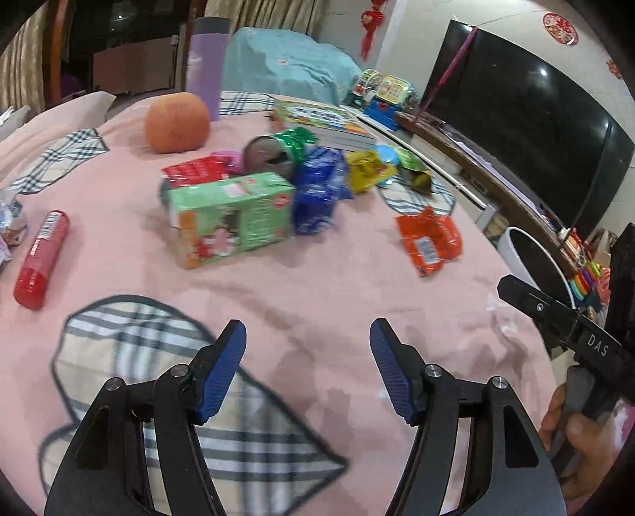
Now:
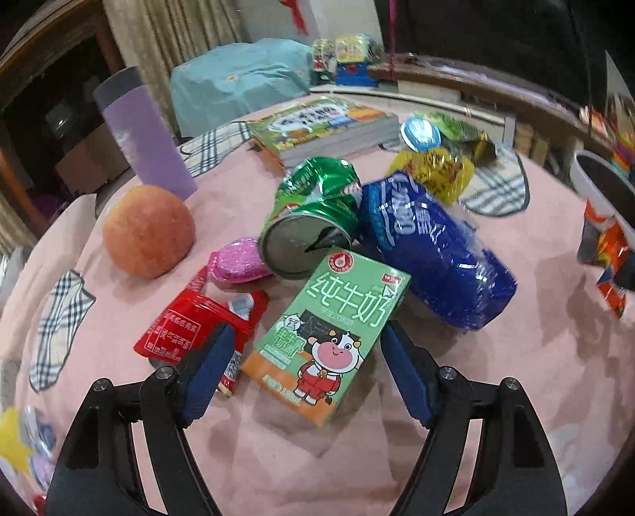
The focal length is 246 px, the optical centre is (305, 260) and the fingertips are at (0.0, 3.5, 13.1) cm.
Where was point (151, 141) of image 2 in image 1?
[211, 74]
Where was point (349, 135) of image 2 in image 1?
[333, 133]
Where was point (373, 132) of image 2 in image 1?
[350, 140]
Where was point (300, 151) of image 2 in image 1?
[297, 125]
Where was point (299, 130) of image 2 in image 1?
[305, 117]
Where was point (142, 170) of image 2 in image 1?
[194, 88]
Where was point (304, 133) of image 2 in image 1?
[307, 120]
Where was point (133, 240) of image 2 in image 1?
[170, 121]
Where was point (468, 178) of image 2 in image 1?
[388, 176]
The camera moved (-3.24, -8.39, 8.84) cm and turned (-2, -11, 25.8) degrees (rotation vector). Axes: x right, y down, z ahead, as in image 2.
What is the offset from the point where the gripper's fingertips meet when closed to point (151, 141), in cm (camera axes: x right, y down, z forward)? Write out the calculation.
Same point in image 1: (211, 74)
Lens distortion: too large to triangulate
Depth by eye ≈ 22.0 cm
Right of the camera ≈ -18.0 cm
Down from the camera ≈ -13.9 cm
From the fingertips = (right, down, depth) − fingertips = (-18.0, -13.9, 22.0) − (0.0, 3.5, 13.1) = (-18.0, -17.4, 8.9) cm
Between the fingers? no
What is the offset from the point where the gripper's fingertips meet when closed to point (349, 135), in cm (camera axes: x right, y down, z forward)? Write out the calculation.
Same point in image 1: (333, 133)
Lens distortion: too large to triangulate
Depth by eye ≈ 24.6 cm
Right of the camera ≈ 4.9 cm
Down from the camera ≈ -14.0 cm
From the fingertips = (right, down, depth) − fingertips = (4.9, -14.0, 24.6) − (0.0, 3.5, 13.1) = (4.9, -17.5, 11.5) cm
Between the fingers? no
